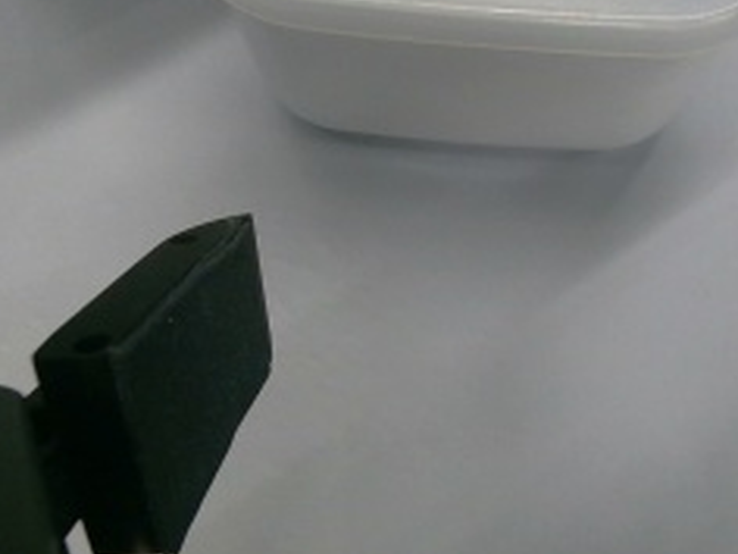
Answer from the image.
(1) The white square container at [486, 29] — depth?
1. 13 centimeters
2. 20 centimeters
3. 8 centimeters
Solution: 1. 13 centimeters
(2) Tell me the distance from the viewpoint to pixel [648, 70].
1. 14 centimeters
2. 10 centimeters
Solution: 1. 14 centimeters
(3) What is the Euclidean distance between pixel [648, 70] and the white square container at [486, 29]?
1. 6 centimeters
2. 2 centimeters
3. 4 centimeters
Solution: 3. 4 centimeters
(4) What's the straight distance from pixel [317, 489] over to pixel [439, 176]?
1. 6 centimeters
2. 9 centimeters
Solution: 2. 9 centimeters
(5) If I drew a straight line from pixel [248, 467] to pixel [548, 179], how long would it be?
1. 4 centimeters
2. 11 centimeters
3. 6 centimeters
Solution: 2. 11 centimeters
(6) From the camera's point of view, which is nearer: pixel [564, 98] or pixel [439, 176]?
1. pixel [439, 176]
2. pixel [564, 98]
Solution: 2. pixel [564, 98]
